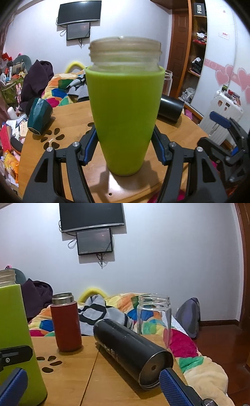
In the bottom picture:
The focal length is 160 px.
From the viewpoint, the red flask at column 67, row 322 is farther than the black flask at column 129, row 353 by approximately 88 millimeters.
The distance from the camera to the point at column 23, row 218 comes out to 1572 millimeters.
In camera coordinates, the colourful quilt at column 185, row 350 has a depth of 521 millimeters.
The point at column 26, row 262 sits 1729 millimeters from the camera.
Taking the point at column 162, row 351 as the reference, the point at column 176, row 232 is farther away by 1538 millimeters.
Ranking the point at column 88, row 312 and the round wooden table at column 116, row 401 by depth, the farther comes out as the point at column 88, row 312.
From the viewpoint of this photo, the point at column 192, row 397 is 71 millimeters away.
